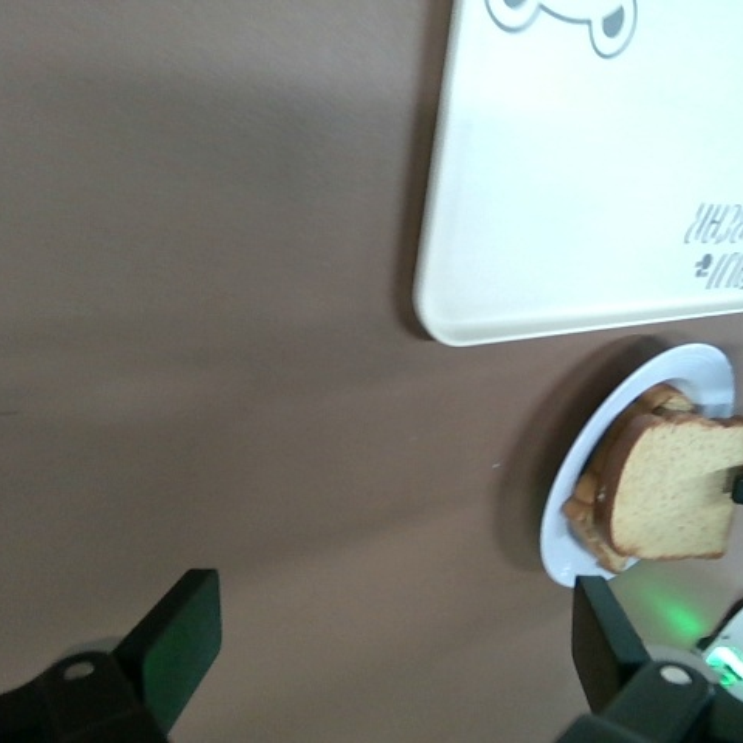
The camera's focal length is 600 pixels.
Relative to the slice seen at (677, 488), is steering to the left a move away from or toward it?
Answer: away from
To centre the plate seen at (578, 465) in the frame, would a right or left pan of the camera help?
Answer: right
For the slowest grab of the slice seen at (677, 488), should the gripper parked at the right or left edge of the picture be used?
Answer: left
